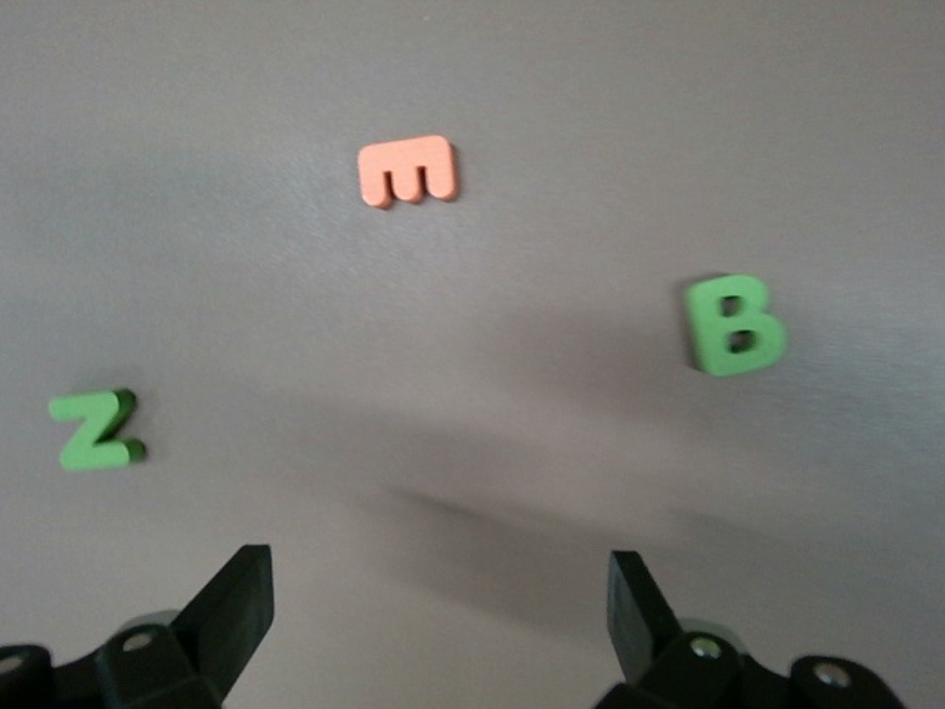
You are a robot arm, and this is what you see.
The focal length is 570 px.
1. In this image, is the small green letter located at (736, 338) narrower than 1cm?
No.
